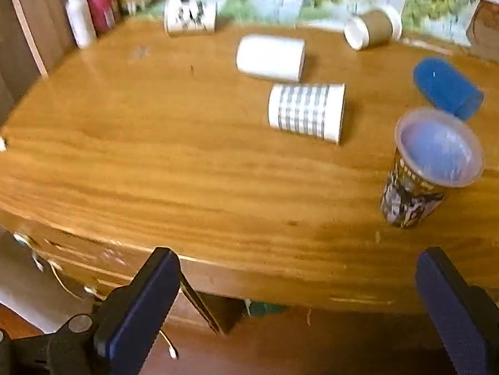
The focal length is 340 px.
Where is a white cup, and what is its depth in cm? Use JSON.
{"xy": [270, 57], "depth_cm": 44.4}
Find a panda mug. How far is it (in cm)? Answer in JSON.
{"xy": [189, 15], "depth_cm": 50.7}
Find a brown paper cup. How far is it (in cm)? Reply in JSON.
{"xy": [372, 27], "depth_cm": 51.8}
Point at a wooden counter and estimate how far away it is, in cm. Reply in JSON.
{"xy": [183, 188], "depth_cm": 36.1}
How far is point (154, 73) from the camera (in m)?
0.477
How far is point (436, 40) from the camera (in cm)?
61.1
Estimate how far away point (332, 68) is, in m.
0.512
